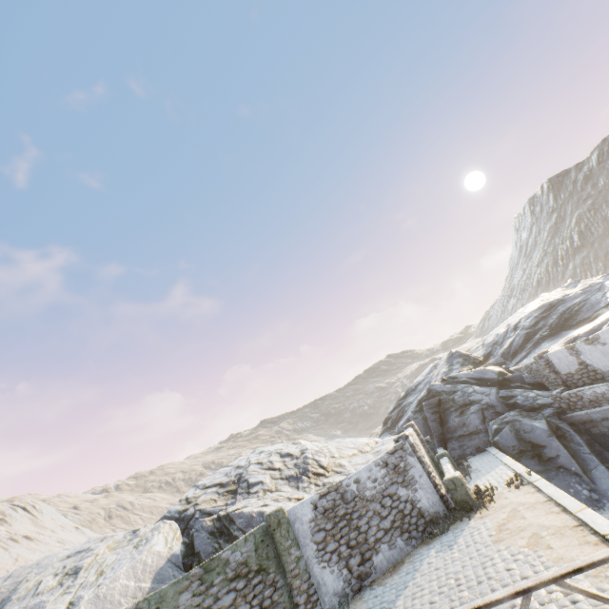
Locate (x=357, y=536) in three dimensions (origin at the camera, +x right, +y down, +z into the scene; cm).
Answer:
(182, 800, 1051)

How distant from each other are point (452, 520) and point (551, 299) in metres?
26.3

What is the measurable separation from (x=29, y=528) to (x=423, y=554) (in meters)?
69.8

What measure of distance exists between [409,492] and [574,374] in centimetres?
1198

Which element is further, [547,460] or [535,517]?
[547,460]

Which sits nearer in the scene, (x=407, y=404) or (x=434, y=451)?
(x=434, y=451)

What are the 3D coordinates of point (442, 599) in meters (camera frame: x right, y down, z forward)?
(3.32, 7.06, 7.30)

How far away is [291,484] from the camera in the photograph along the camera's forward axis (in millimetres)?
17172

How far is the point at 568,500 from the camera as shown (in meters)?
8.21

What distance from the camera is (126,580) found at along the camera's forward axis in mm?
10727

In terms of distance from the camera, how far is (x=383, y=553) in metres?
10.4

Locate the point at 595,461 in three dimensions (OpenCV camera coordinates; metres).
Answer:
(13.75, 7.40, 14.40)

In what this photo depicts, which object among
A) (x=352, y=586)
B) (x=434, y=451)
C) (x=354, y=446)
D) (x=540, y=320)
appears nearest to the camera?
(x=352, y=586)

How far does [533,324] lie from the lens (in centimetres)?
2691

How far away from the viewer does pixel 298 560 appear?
9.72m

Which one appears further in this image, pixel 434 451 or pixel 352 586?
pixel 434 451

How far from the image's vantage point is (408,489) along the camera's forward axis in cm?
1164

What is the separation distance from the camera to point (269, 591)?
930 cm

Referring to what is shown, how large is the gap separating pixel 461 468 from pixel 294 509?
10648 millimetres

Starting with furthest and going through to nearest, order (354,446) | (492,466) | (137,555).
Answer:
(354,446) > (492,466) > (137,555)

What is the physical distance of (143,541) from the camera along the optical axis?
12633mm

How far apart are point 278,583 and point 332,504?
109 inches

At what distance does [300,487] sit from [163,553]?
7.12m
